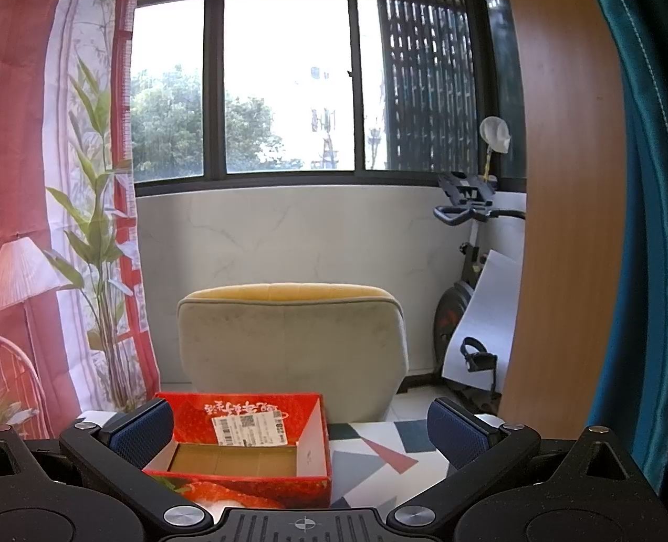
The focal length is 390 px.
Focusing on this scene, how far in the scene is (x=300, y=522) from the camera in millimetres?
52

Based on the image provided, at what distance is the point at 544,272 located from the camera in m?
0.674

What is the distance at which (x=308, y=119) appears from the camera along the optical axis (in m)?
1.930

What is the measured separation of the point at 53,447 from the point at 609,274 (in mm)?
658

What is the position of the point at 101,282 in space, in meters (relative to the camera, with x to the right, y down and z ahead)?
(-0.584, 0.017, 0.867)

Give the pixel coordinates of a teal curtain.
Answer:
(660,205)

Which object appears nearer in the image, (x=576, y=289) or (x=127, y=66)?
(x=576, y=289)

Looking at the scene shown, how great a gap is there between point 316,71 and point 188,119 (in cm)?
71.8

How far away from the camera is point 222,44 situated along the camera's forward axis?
70.00 inches

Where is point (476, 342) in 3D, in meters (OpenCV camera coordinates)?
(0.503, 0.242, 1.300)

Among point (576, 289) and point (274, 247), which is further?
point (274, 247)

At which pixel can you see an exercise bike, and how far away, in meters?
(471,278), 1.610 meters

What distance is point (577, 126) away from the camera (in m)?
0.544

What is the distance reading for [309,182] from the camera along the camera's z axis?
76.15 inches

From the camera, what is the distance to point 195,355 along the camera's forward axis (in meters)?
0.717

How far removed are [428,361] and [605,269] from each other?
63.34 inches

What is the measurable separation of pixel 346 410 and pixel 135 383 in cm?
63.4

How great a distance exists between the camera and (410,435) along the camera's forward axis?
0.733 metres

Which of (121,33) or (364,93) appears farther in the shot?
(364,93)
